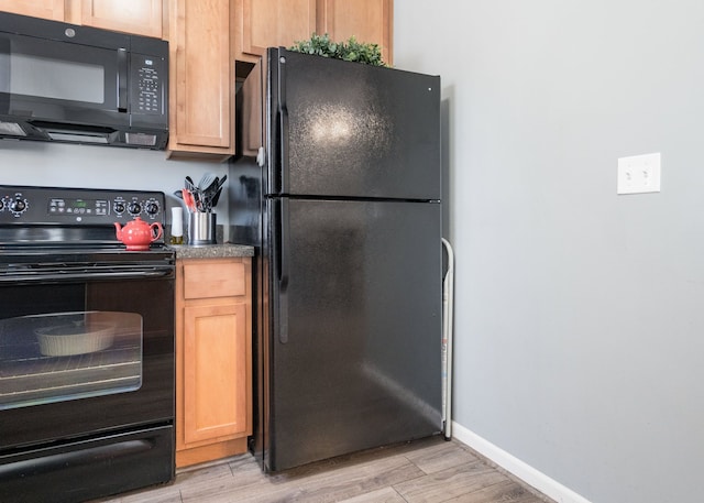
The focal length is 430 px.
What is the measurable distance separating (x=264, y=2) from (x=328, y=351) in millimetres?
1636

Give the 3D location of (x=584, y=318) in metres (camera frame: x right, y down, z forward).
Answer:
(0.77, 0.22, 1.44)

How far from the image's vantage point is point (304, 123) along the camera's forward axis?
1617mm

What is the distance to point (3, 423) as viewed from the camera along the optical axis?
1.38 metres

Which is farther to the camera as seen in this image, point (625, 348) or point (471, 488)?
point (471, 488)

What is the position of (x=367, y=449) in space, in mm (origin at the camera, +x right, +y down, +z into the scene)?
(68, 841, 1839)

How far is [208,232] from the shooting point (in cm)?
203

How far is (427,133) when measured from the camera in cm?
185

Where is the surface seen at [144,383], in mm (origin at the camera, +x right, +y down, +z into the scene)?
(-753, 480, 1573)

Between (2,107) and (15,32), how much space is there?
28 cm

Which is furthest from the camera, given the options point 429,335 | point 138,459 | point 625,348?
point 429,335

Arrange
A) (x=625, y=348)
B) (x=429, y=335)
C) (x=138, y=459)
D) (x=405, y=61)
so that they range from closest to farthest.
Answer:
1. (x=625, y=348)
2. (x=138, y=459)
3. (x=429, y=335)
4. (x=405, y=61)

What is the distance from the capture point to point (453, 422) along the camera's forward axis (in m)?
2.03

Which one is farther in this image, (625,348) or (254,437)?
(254,437)

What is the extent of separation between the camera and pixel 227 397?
1.75 meters

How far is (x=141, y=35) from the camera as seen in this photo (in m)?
1.83

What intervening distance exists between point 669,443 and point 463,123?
4.54ft

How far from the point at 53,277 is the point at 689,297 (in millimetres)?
1912

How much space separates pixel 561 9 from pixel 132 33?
1.68 metres

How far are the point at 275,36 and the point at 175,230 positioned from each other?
104 centimetres

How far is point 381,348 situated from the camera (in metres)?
1.78

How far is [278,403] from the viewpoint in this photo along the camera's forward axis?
1.61m

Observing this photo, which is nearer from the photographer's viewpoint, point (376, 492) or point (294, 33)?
point (376, 492)
